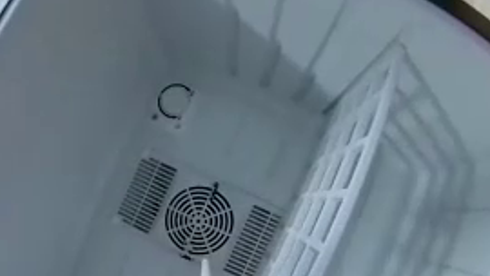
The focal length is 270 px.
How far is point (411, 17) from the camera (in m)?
0.128
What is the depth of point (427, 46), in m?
0.138
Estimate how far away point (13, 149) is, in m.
0.181
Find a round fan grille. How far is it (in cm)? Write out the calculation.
Pixel: (198, 220)
Opposite edges: (179, 191), (217, 247)
Size in the image = √((217 − 179)² + (247 − 191)²) = 68 px
Physical size ≈ 8.0 cm
Depth = focal length × physical size / size in the image = 270 × 8.0 / 68 = 31.8 cm
